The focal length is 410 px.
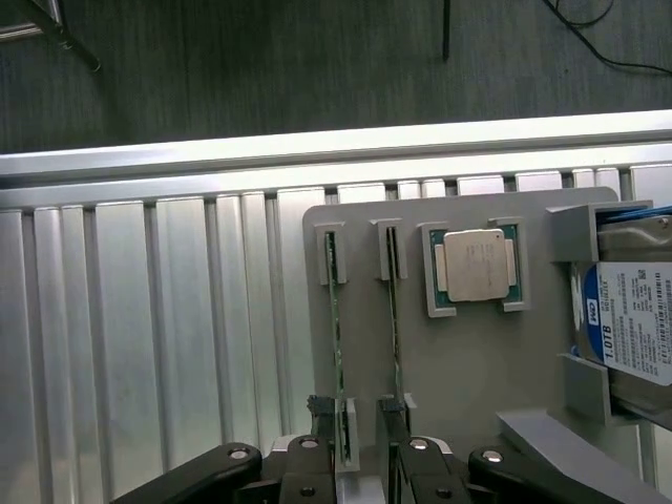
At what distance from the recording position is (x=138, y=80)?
3.646ft

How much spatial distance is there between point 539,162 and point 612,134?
56mm

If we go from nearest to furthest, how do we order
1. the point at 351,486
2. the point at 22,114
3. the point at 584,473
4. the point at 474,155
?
the point at 584,473
the point at 351,486
the point at 474,155
the point at 22,114

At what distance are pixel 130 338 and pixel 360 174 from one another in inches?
7.24

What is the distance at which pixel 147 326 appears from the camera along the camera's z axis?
0.266 m

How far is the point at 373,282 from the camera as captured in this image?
0.865 ft

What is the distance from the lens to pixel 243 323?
0.269 m

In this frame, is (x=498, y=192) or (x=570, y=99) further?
(x=570, y=99)

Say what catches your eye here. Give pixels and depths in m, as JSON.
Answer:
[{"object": "processor", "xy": [478, 265], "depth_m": 0.252}, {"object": "hard drive", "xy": [631, 321], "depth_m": 0.212}, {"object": "ribbed aluminium table", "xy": [158, 315], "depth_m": 0.269}, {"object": "ram stick", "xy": [334, 337], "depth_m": 0.246}, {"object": "grey parts fixture", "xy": [474, 368], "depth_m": 0.265}]

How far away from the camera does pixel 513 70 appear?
1.158 metres

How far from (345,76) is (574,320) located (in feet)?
3.381

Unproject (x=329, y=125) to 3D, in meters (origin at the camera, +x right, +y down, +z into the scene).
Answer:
(-0.016, -0.359, 1.129)

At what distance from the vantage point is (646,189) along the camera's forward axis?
0.278 m

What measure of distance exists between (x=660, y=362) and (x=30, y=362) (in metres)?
0.359

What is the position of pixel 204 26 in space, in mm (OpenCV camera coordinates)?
(-359, -632, 1124)

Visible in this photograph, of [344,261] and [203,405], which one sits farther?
[203,405]

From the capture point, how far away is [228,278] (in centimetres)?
26.9

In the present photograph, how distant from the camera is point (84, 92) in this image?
1105mm
